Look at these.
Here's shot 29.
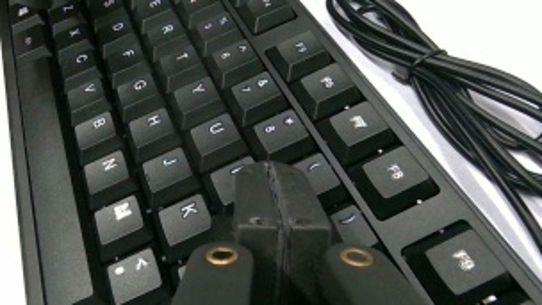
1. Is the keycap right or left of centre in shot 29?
right
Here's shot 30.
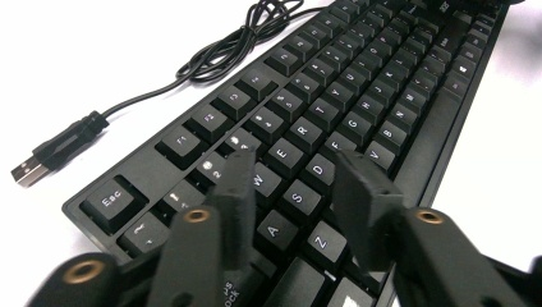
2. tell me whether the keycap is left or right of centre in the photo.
left
